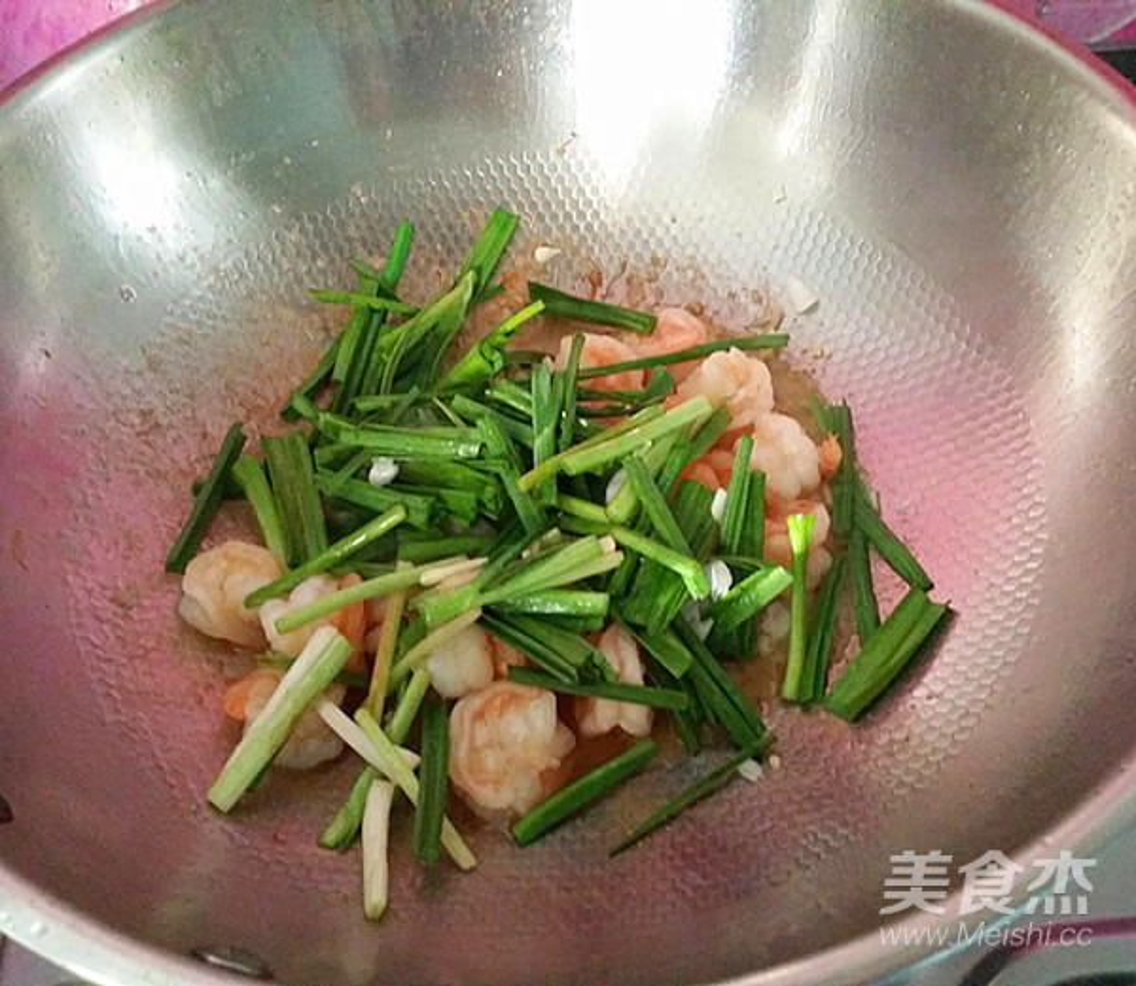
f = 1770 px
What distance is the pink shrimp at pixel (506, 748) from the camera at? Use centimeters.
44

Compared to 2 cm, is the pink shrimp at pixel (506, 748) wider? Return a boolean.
True

